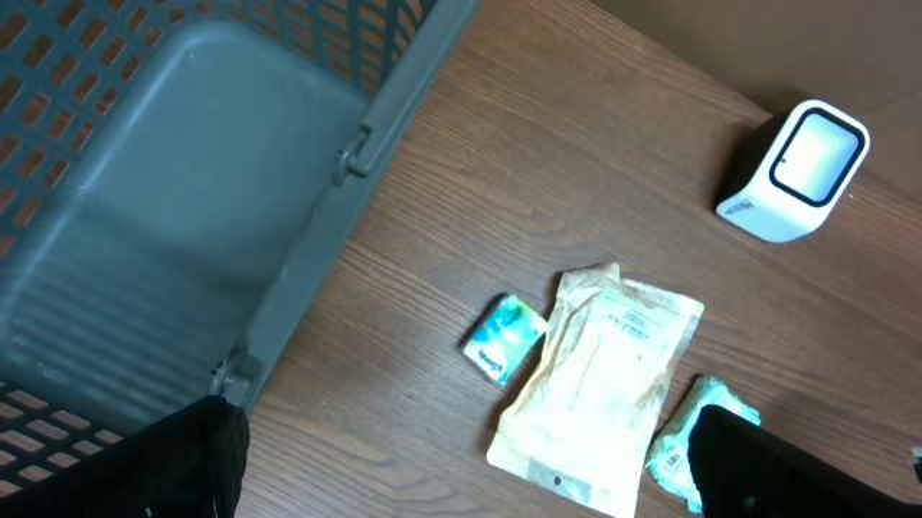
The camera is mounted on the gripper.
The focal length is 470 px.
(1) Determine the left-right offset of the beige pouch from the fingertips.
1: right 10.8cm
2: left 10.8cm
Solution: 1
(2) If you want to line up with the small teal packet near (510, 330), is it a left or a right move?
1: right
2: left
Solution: 1
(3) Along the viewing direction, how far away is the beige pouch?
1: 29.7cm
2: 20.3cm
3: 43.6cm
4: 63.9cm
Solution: 3
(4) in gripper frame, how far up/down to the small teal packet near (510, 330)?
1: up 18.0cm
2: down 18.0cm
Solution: 2
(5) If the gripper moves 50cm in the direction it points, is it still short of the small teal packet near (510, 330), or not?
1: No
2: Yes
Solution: 1
